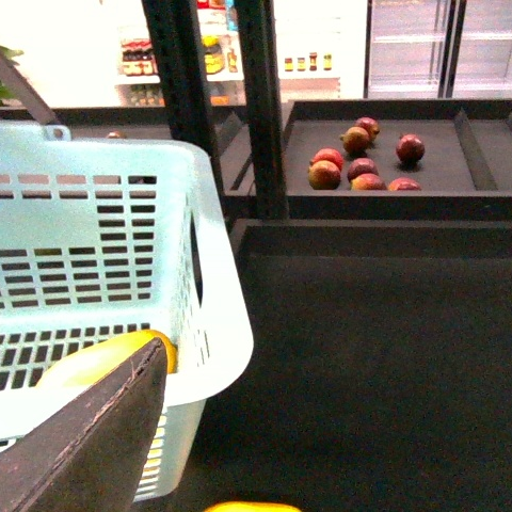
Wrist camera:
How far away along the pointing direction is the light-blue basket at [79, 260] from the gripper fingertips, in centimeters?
Something like 27.4 cm.

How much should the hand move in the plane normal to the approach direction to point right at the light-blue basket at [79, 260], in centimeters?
It's 22.7 cm left and 13.3 cm down in the gripper's frame.

